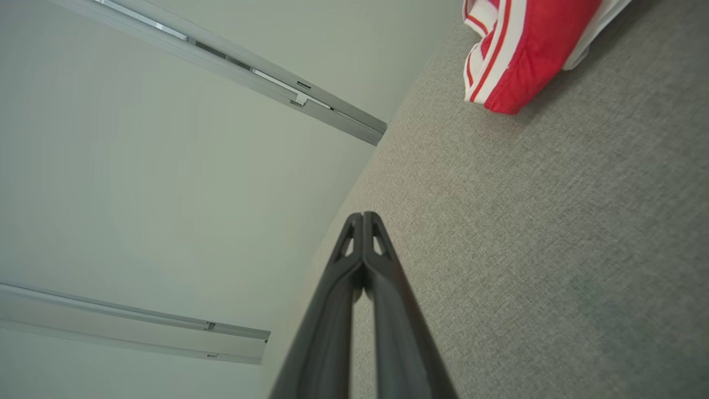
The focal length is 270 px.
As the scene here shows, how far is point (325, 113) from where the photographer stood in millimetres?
644

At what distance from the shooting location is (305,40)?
0.56 m

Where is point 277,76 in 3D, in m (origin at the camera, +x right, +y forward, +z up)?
(-0.170, 0.585, 0.309)

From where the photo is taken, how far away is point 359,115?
0.66 metres

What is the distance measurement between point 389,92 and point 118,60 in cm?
56.0

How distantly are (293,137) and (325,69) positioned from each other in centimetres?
16.7

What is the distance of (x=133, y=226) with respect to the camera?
26.83 inches

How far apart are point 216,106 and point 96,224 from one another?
0.43 meters

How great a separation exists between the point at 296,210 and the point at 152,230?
14.62 inches

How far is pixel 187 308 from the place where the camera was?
2.782ft

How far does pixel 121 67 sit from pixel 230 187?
31.3 cm

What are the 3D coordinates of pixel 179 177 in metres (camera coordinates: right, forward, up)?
(-0.426, 0.650, 0.102)

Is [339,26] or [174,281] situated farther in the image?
[174,281]

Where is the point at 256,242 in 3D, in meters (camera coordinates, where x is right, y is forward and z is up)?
(-0.288, 0.787, -0.065)

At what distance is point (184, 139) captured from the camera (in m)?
0.61

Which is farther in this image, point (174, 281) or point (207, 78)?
point (174, 281)

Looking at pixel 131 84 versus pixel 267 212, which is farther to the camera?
pixel 267 212

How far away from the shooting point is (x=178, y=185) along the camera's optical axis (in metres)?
0.66

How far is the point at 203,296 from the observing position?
2.750 ft

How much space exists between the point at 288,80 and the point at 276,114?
0.255 ft

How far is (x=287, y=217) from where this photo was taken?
0.77 meters
